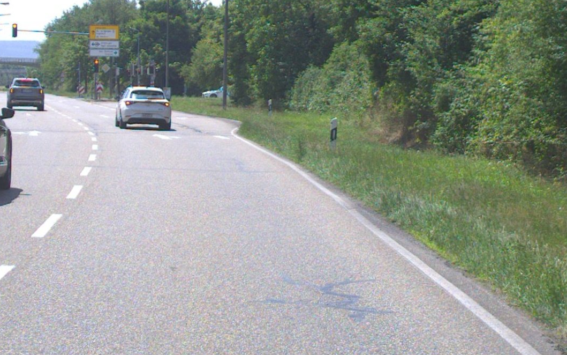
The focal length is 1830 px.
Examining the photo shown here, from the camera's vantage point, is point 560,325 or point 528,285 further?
point 528,285

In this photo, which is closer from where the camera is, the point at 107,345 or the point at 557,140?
the point at 107,345

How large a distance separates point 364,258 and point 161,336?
19.5 ft

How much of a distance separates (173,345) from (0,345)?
104cm

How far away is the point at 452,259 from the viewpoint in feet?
56.6

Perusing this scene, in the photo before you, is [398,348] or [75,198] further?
[75,198]

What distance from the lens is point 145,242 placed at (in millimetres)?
18123

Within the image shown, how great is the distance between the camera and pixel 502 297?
14064 millimetres

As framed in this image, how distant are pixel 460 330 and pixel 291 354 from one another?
1.57 m

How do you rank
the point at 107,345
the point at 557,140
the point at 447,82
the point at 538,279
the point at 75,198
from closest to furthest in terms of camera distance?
the point at 107,345, the point at 538,279, the point at 75,198, the point at 557,140, the point at 447,82

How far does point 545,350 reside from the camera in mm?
11110

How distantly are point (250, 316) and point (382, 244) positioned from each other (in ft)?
21.0

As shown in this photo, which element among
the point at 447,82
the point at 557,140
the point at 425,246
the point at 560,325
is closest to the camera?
the point at 560,325

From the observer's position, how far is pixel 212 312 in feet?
41.6

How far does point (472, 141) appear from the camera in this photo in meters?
43.6

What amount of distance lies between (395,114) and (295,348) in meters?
52.8

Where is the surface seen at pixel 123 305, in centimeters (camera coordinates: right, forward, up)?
(-113, 1293, -90)

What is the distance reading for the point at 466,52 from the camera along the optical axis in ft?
153

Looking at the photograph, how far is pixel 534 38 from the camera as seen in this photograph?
118 ft

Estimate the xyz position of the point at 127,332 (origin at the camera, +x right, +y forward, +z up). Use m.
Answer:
(-0.99, 11.57, -0.97)

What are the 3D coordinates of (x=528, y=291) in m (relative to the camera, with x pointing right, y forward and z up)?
(1.83, 13.80, -0.85)

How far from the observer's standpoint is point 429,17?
4844 centimetres

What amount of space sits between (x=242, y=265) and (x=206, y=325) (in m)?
4.25
